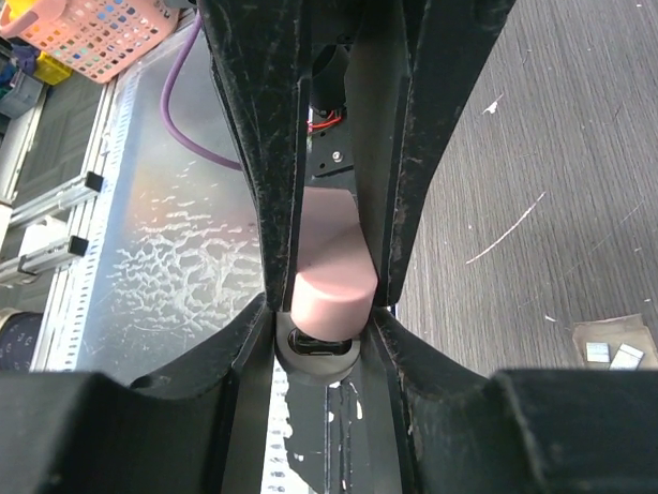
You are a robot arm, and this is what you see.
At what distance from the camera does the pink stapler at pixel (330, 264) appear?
approximately 4.3 in

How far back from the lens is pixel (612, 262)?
approximately 11.2 in

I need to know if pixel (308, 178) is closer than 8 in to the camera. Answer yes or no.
no

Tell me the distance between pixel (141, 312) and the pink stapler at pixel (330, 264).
approximately 19.3 in

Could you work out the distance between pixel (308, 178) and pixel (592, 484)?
approximately 17.0 in

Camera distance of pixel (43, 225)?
approximately 29.9 in

